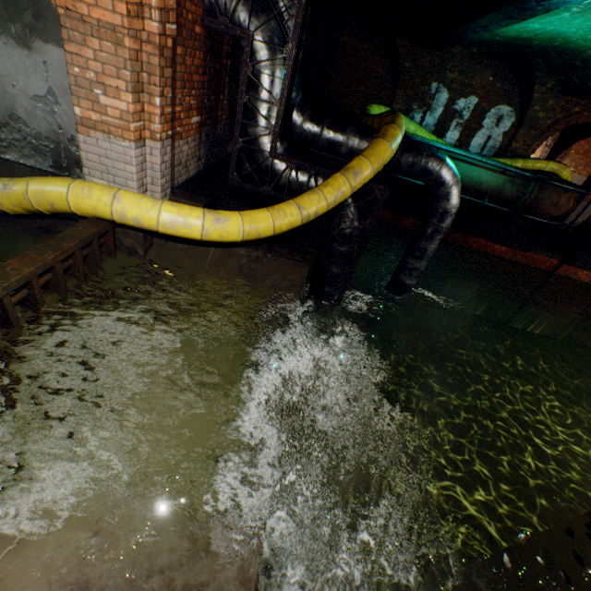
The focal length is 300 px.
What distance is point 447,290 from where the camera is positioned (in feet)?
44.3

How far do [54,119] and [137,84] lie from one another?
1.76 meters

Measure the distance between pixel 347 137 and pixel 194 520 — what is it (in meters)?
6.02

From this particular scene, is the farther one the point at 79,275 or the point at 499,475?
the point at 499,475

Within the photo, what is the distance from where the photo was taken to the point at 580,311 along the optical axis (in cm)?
1344

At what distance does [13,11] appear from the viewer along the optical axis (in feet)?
11.0

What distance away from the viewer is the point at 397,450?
8602 millimetres

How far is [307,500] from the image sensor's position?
6816 millimetres

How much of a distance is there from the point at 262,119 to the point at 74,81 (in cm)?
246

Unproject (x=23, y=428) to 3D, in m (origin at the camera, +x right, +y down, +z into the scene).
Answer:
(-2.07, 1.01, 2.25)

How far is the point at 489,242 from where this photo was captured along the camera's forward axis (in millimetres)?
12039

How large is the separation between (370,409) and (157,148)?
363 inches

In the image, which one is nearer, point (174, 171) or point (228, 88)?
point (174, 171)

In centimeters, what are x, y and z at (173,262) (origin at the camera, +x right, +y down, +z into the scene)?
(-175, -47, 423)

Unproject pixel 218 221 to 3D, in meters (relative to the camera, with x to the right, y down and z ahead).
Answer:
(-0.98, -0.95, 3.77)

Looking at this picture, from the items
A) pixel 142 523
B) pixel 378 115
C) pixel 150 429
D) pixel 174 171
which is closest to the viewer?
pixel 142 523

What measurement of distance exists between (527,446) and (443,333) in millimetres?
4910

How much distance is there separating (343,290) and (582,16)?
21.3ft

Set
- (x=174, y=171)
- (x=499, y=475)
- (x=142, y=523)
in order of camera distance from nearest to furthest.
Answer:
(x=142, y=523), (x=174, y=171), (x=499, y=475)

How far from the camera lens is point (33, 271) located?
2744 mm

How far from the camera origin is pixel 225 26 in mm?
4020

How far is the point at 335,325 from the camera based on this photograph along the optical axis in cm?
1228

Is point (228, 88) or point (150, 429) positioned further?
point (228, 88)
